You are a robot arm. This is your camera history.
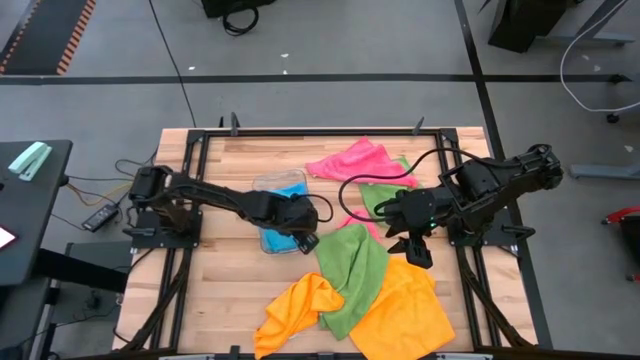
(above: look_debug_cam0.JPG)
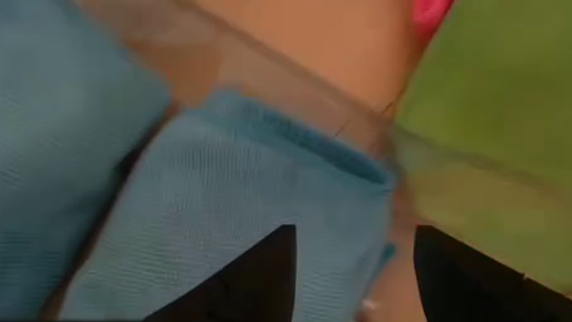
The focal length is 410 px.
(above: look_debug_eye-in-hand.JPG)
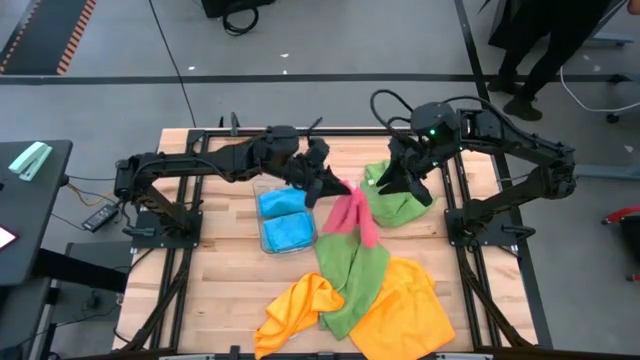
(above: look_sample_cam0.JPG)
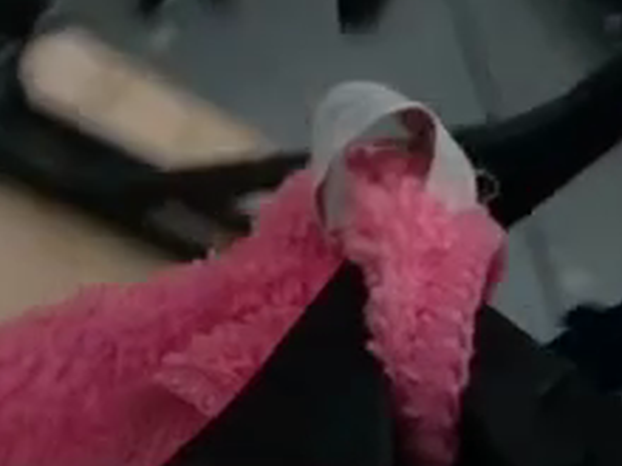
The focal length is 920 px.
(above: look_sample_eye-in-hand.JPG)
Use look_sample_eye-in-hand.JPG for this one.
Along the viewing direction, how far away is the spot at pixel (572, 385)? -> 7 cm.
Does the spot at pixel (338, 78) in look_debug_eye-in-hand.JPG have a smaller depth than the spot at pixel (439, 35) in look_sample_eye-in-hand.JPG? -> Yes.
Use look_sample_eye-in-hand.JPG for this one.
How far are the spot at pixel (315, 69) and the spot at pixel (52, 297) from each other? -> 229 cm.
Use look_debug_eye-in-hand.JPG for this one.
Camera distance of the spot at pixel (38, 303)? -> 16 cm.
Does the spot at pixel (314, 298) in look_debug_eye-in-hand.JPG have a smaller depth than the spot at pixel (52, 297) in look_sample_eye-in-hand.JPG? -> Yes.
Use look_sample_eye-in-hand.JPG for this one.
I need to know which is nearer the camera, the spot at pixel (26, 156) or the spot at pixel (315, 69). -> The spot at pixel (26, 156).
